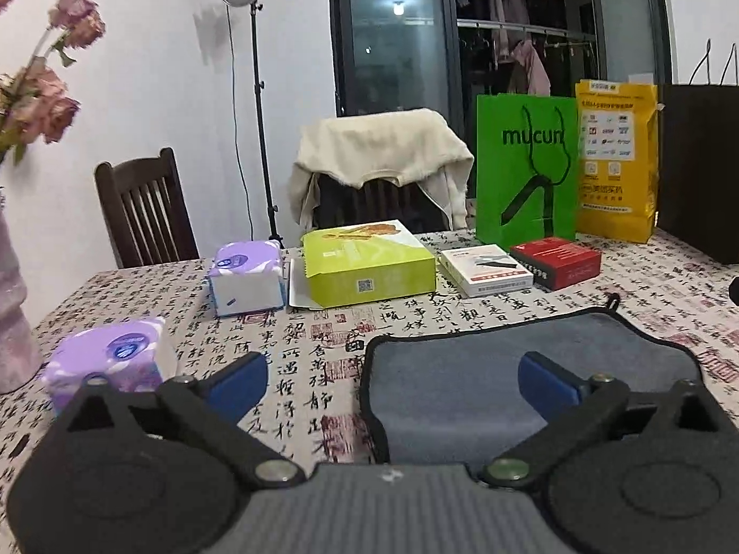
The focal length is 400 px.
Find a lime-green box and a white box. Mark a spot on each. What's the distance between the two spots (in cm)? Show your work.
Lime-green box: pixel (367, 263), depth ≈ 51.7 cm
White box: pixel (484, 270), depth ≈ 54.8 cm
Difference across the image ≈ 16.1 cm
Depth difference = 54.8 - 51.7 = 3.1 cm
Distance = √(difference across the image² + depth difference²) = √(16.1² + 3.1²) = 16.4 cm
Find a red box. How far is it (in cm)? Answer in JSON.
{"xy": [555, 261], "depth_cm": 52.7}
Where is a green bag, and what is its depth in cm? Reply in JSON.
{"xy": [527, 169], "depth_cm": 63.7}
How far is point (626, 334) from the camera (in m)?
0.368
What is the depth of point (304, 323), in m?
0.481
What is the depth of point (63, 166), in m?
0.584
